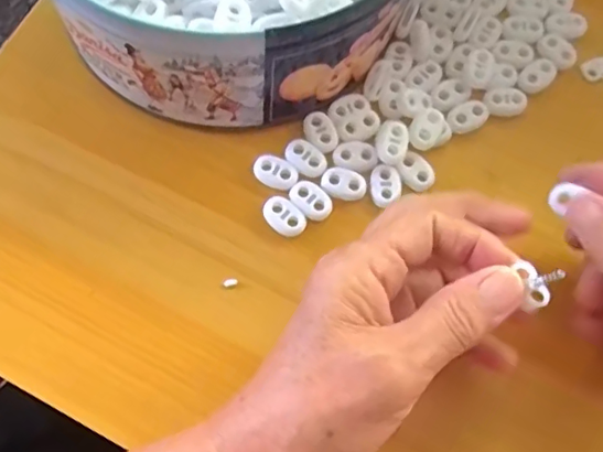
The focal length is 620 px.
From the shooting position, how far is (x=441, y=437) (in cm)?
28.0

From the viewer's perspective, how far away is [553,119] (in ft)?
1.085

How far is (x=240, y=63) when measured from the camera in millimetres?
266

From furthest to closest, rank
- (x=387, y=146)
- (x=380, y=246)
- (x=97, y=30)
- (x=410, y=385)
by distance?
(x=387, y=146) → (x=97, y=30) → (x=380, y=246) → (x=410, y=385)

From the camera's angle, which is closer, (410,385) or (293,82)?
(410,385)

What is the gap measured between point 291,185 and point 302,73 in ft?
0.182

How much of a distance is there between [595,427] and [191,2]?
25.8 centimetres

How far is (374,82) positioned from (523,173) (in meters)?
0.090

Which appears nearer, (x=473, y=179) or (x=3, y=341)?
(x=3, y=341)

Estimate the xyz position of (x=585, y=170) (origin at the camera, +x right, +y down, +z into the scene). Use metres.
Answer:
(0.127, -0.025, 0.282)

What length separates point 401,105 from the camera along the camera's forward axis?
1.054 ft

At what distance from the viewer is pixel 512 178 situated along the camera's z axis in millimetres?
319

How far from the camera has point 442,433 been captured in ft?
0.918

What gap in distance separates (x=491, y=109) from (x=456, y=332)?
0.149 meters

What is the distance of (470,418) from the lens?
28.2 centimetres

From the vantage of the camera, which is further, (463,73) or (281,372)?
(463,73)

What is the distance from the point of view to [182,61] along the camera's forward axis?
266 mm

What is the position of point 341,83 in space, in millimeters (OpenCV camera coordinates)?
(20, -71, 310)

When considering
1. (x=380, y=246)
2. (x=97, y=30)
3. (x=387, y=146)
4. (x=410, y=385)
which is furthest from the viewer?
(x=387, y=146)

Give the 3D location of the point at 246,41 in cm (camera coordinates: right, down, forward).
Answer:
(-2.3, -7.7, 25.5)

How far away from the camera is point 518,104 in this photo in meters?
0.328

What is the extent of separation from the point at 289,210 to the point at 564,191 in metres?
0.126
